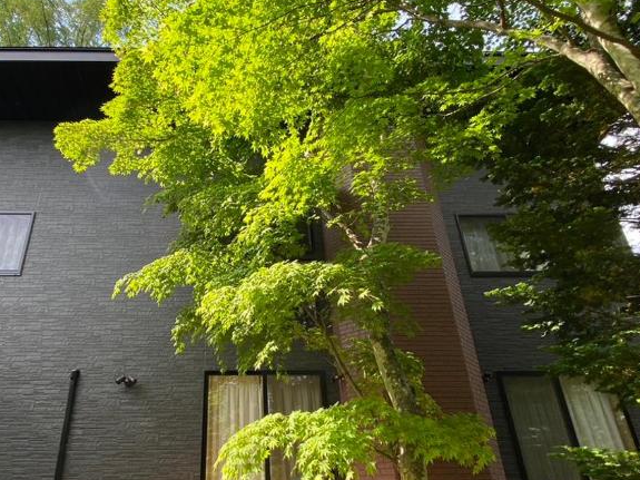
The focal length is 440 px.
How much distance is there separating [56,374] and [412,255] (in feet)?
15.7

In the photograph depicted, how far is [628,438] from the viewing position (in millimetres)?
5850

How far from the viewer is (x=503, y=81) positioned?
4096 millimetres

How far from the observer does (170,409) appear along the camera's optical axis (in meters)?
5.23

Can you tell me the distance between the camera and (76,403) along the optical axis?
16.5ft

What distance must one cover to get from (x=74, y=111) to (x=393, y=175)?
20.2 feet

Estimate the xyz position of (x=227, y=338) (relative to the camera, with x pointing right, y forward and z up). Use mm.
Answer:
(-1147, 5039, -1193)

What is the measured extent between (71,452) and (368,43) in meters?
5.56

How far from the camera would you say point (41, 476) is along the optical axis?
453cm

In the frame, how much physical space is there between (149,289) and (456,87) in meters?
3.65

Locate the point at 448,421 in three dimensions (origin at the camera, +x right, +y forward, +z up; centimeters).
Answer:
(90, 334, -136)

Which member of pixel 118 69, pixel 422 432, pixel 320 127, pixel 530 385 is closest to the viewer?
pixel 422 432

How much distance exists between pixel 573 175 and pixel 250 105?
295 centimetres

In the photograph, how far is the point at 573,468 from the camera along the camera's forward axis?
5639mm

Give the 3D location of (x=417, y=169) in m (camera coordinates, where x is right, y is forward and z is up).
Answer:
(1.18, 6.08, 0.87)

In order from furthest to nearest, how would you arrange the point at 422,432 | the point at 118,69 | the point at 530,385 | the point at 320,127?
the point at 530,385
the point at 118,69
the point at 320,127
the point at 422,432

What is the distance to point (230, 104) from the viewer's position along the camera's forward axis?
141 inches

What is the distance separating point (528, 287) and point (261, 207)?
269cm

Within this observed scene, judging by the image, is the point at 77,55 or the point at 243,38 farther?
the point at 77,55

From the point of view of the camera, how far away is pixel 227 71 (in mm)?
3450

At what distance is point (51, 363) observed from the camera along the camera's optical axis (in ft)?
17.2

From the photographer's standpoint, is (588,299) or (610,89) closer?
(610,89)

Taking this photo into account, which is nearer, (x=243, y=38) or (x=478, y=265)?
(x=243, y=38)
